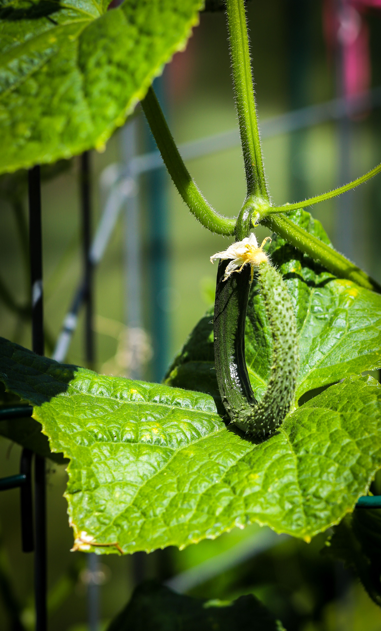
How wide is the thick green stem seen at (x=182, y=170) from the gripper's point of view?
0.7cm.
